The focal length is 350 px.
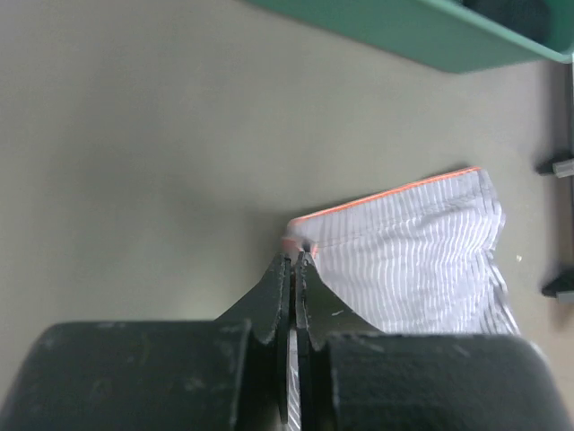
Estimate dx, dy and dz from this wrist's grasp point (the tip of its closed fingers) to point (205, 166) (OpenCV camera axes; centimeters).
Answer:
(-5.4, -5.0, 6.9)

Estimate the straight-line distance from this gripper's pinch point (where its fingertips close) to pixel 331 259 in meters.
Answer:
0.122

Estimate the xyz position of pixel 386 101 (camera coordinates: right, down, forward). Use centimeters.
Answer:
(7.3, -8.9, 27.0)

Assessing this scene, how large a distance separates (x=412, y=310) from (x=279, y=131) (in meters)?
0.196

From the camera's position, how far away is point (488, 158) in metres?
0.330

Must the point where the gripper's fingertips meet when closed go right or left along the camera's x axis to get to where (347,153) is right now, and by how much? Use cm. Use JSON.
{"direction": "right", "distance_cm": 4.1}

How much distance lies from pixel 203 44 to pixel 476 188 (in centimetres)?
26.6

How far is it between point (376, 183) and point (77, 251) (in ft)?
0.685

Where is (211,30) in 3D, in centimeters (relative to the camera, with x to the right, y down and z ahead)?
(-4.8, -11.1, 20.8)

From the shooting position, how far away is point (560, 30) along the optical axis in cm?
24.2

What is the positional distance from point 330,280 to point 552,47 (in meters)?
0.229

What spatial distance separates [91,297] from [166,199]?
70mm

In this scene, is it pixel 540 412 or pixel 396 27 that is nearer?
pixel 540 412

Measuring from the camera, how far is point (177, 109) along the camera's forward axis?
20.6 centimetres

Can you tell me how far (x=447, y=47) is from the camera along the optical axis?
234mm

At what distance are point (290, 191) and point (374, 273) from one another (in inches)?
4.04

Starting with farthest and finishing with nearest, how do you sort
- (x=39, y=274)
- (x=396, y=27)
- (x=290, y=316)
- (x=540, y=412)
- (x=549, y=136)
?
1. (x=549, y=136)
2. (x=396, y=27)
3. (x=39, y=274)
4. (x=290, y=316)
5. (x=540, y=412)

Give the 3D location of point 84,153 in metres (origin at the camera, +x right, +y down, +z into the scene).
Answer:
(-0.113, -0.034, 0.189)

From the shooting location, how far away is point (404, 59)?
0.273 metres

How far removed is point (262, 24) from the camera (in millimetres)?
221

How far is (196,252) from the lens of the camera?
222mm

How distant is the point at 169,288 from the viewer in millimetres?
218

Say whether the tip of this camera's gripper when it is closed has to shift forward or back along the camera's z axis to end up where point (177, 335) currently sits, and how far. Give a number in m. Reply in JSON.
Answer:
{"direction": "back", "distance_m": 0.116}

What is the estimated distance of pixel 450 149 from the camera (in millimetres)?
307

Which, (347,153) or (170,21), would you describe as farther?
(347,153)

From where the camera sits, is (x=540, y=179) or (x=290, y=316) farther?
(x=540, y=179)

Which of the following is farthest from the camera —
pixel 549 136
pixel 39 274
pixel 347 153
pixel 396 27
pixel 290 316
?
pixel 549 136
